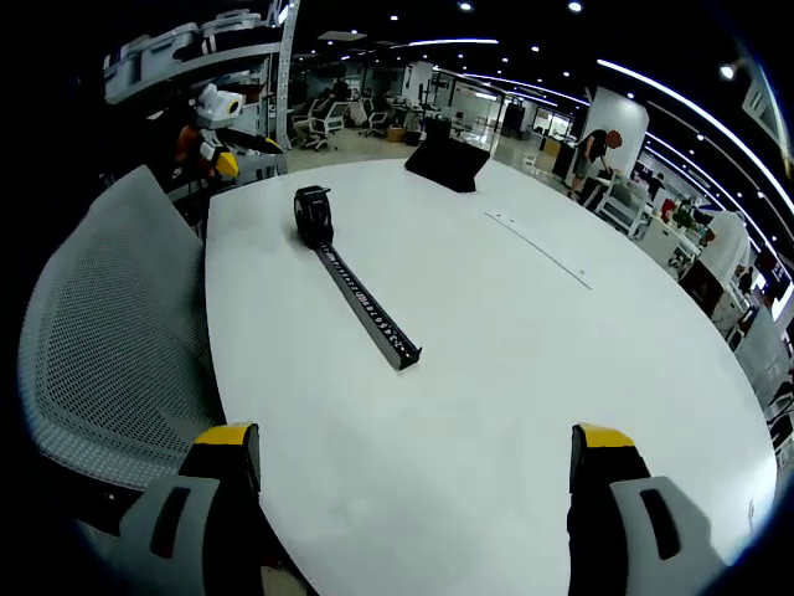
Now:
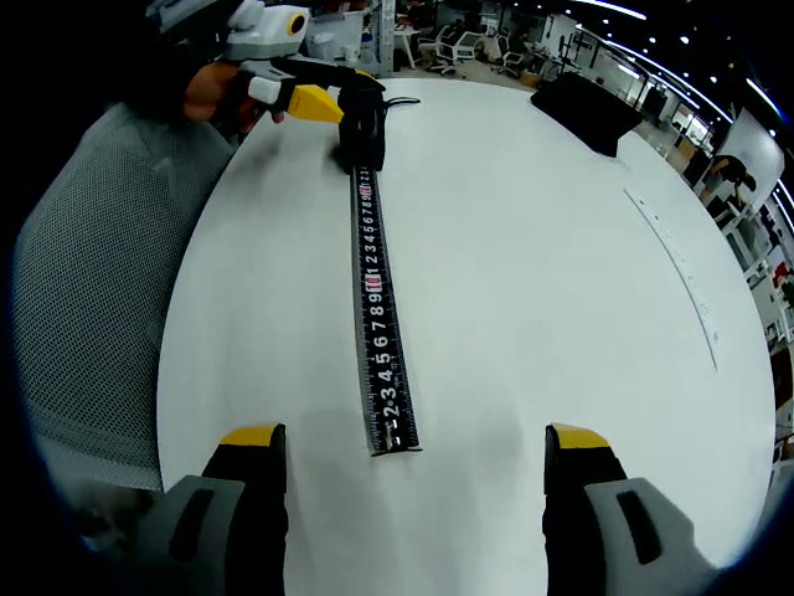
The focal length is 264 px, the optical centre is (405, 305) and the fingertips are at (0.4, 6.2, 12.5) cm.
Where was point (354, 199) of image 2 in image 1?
[328, 266]
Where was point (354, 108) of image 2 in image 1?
[305, 207]
